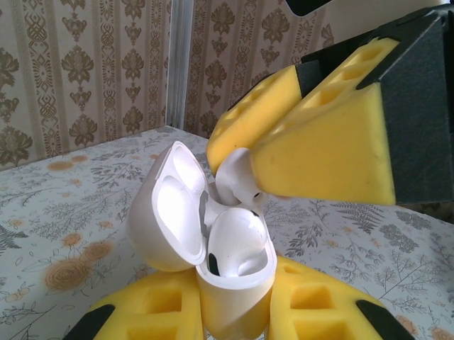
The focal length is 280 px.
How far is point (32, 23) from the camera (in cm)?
45.9
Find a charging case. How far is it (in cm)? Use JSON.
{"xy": [175, 208], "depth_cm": 7.2}
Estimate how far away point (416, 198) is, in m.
0.081
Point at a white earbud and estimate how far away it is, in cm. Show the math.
Location: (238, 235)
Edges: (208, 242), (265, 242)
Apparent size = 265 - 208 = 57 px
Actual size ≈ 1.5 cm
Depth = focal length × actual size / apparent size = 280 × 1.5 / 57 = 7.4 cm
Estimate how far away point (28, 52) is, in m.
0.466
